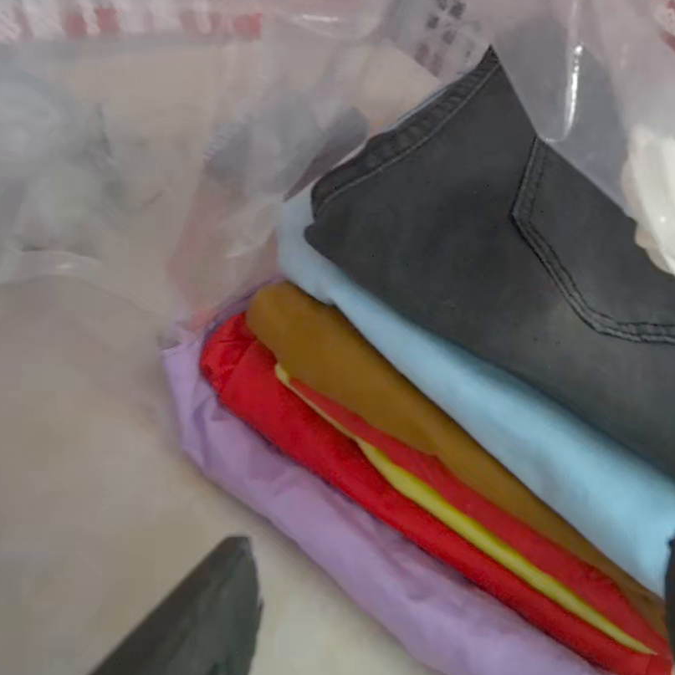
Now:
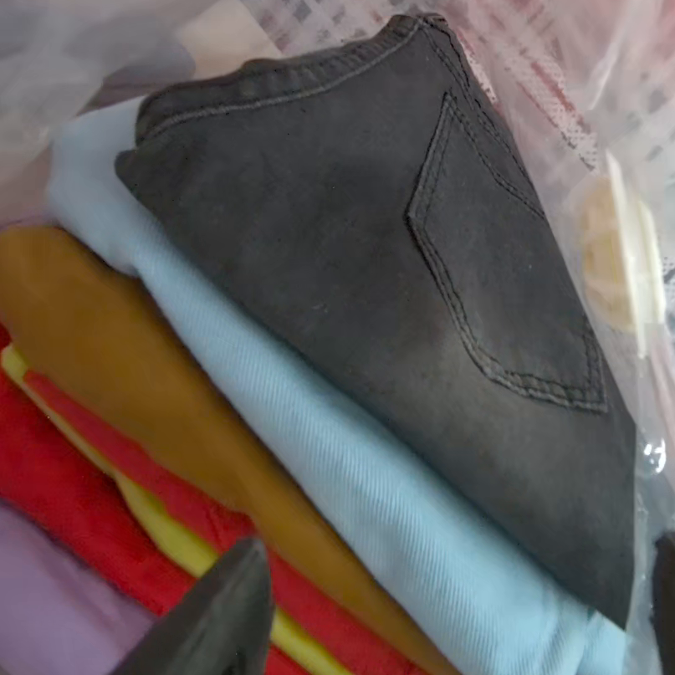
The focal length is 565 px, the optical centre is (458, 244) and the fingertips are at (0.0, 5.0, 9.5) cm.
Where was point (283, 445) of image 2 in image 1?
[448, 405]
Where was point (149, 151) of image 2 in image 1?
[320, 223]
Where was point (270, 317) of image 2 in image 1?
[418, 316]
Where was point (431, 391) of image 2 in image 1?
[543, 350]
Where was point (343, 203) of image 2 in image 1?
[456, 220]
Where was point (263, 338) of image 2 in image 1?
[420, 331]
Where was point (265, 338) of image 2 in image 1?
[421, 331]
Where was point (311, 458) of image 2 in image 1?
[468, 412]
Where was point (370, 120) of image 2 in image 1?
[469, 147]
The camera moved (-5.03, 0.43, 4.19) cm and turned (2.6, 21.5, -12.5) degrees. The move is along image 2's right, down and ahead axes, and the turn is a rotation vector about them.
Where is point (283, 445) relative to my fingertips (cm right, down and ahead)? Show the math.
Match in image 1: (448, 405)
Lens distortion: small
Corrected for the turn = (448, 405) rotated by (-2.6, -21.5, 12.5) degrees = (180, 419)
Parallax in x = 180 - 283 = -103 px
Pixels from centre = 180 - 458 = -278 px
Depth = (focal length * move right - pixels from centre * move ahead) / parallax = (565 * (-5.03) - (-278) * 4.19) / (-103) = (-2841.95 - (-1164.82)) / (-103) = -1677.13 / (-103) = 16.3 cm
Right of the camera ~ -5.0 cm
Down from the camera ~ 5.4 cm
From the fingertips = (right, down, depth) - fingertips = (-5.0, 5.4, 16.3) - (0.0, 5.0, 9.5) = (-5.0, 0.4, 6.8) cm
Would closing now pinch that exact spot? no
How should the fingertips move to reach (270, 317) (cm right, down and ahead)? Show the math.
Match in image 1: (418, 316)
Lens distortion: small
Corrected for the turn = (418, 316) rotated by (-2.6, -21.5, 12.5) degrees = (168, 315)
Parallax in x = 168 - 270 = -102 px
Pixels from centre = 168 - 458 = -290 px
Depth = (focal length * move right - pixels from centre * move ahead) / parallax = (565 * (-5.03) - (-290) * 4.19) / (-102) = (-2841.95 - (-1215.1)) / (-102) = -1626.85 / (-102) = 15.9 cm
Right of the camera ~ -5.3 cm
Down from the camera ~ 1.9 cm
From the fingertips = (right, down, depth) - fingertips = (-5.3, 1.9, 15.9) - (0.0, 5.0, 9.5) = (-5.3, -3.1, 6.4) cm
Would closing now pinch that exact spot? no
